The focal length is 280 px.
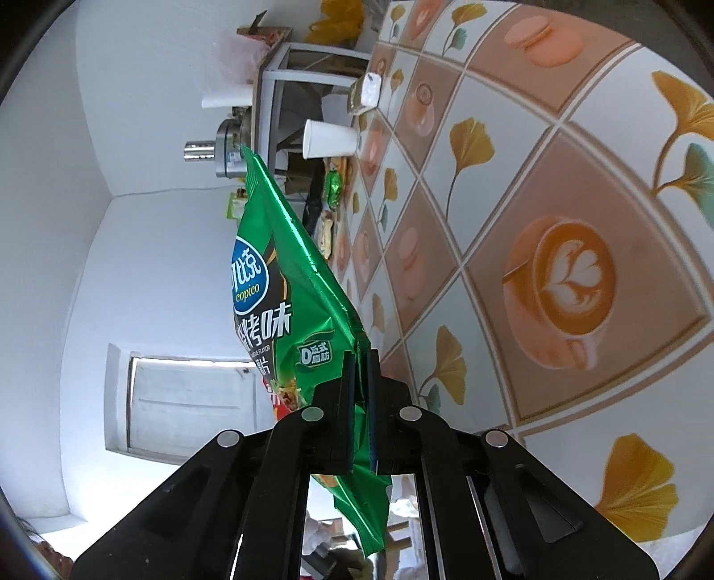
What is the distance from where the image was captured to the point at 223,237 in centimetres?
232.8

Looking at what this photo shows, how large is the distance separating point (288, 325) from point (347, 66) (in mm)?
1618

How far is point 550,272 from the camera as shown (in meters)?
0.096

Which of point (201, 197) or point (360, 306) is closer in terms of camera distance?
point (360, 306)

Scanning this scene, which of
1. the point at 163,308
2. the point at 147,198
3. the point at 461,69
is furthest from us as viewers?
the point at 147,198

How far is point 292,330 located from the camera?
138mm

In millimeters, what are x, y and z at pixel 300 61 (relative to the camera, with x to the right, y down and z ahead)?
(-340, -1254, 1079)

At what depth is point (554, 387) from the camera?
0.294 feet

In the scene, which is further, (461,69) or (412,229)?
(412,229)

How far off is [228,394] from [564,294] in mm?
2354

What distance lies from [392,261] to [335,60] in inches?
59.07

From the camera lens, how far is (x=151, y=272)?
1964 millimetres

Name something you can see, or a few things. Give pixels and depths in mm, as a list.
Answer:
- green chip bag (286,277): 138 mm

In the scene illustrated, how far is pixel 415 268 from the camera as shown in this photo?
223 mm

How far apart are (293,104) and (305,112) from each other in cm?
11.2

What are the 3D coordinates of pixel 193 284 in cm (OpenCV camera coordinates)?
(-147.2, -6.6, 207.3)

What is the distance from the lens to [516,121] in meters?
0.105

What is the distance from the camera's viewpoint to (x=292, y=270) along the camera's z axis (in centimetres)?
13.5
